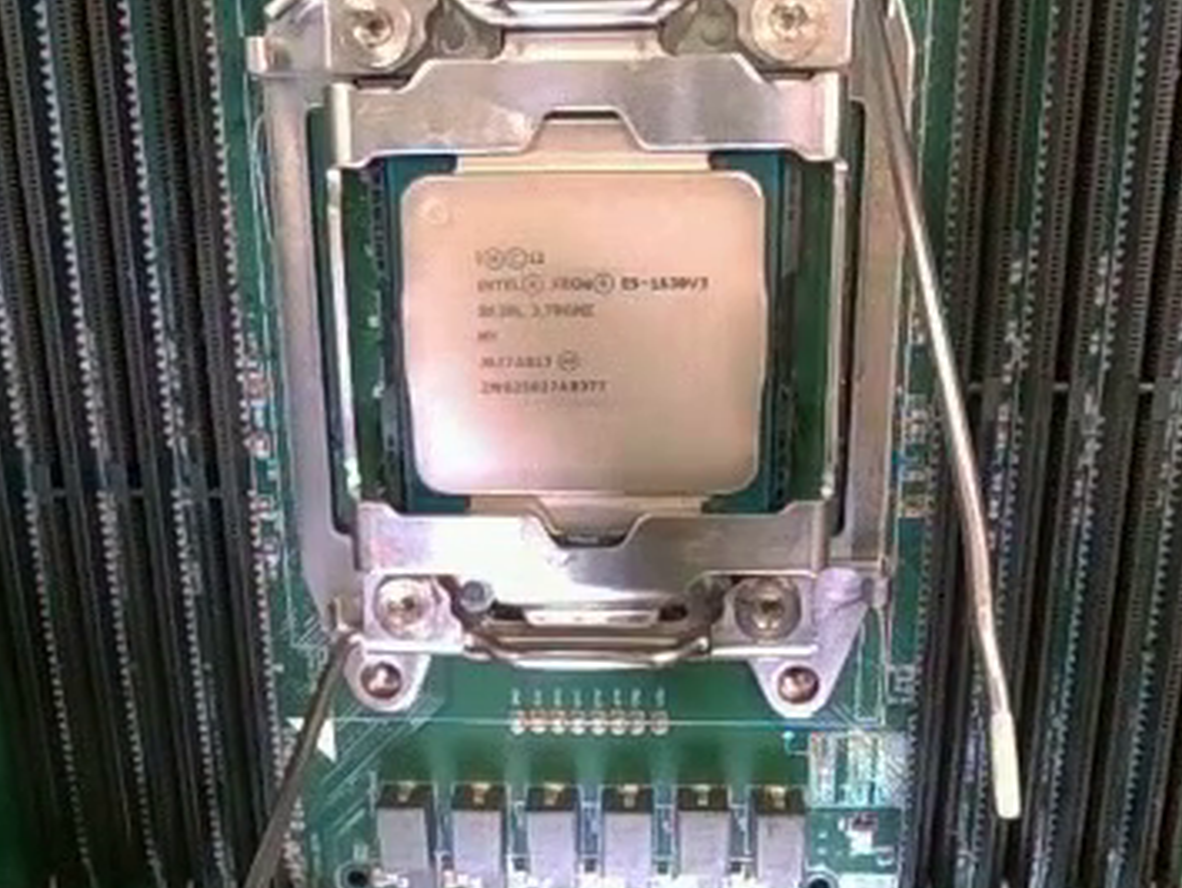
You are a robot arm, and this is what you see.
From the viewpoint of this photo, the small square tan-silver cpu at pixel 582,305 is six inches away.
